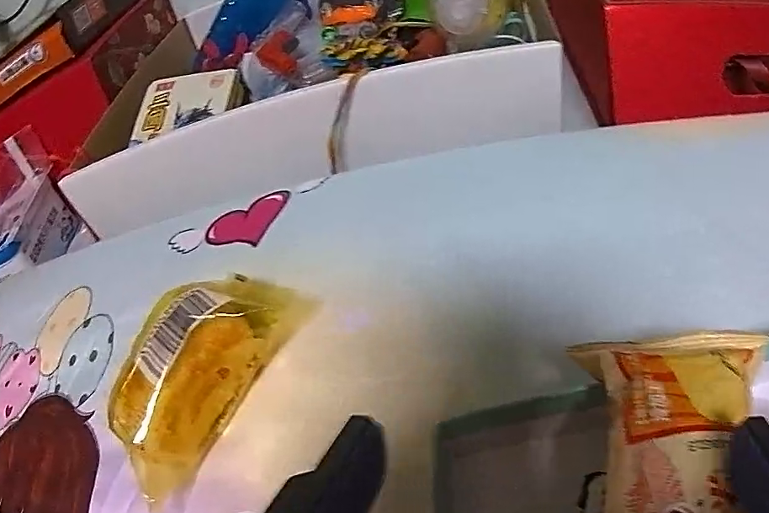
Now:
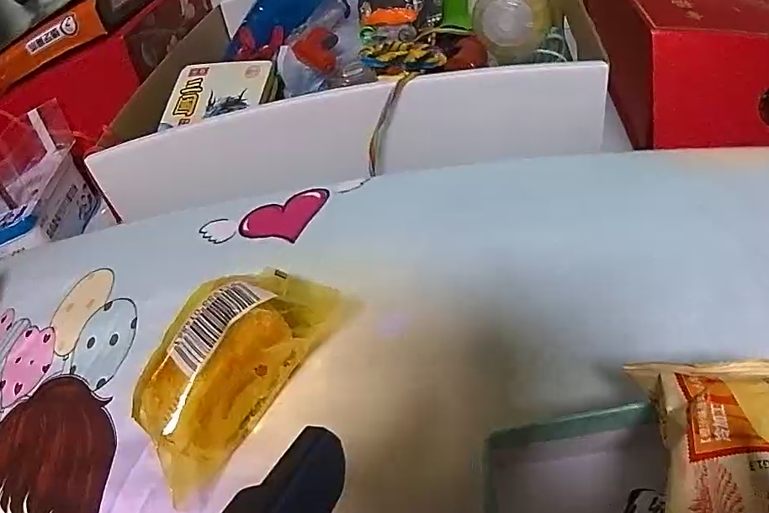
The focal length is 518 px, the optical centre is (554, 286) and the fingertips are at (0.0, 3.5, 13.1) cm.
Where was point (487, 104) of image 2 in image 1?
[442, 93]
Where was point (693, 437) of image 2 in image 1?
[629, 418]
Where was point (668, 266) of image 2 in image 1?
[626, 243]
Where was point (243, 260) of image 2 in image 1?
[208, 267]
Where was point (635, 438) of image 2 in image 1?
[588, 420]
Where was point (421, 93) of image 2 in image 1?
[376, 87]
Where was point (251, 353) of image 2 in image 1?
[213, 357]
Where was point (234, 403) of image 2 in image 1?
[201, 407]
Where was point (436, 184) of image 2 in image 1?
[393, 176]
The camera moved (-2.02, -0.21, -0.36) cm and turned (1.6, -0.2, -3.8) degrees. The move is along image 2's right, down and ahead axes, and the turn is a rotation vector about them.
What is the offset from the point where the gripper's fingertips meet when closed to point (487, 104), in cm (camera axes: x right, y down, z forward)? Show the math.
In image 1: (442, 93)
Lens distortion: too large to triangulate
Estimated depth ≈ 31.0 cm
Right of the camera ≈ -4.2 cm
Down from the camera ≈ -11.4 cm
From the fingertips = (right, down, depth) − fingertips = (-4.2, -11.4, 31.0) − (0.0, 3.5, 13.1) = (-4.2, -14.9, 17.9) cm
Between the fingers? no
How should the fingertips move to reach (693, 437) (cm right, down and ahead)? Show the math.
In image 1: (629, 418)
Lens distortion: too large to triangulate
Estimated depth ≈ 13.7 cm
Right of the camera ≈ 3.9 cm
Down from the camera ≈ 4.2 cm
From the fingertips = (right, down, depth) − fingertips = (3.9, 4.2, 13.7) − (0.0, 3.5, 13.1) = (3.9, 0.7, 0.6) cm
Between the fingers? maybe
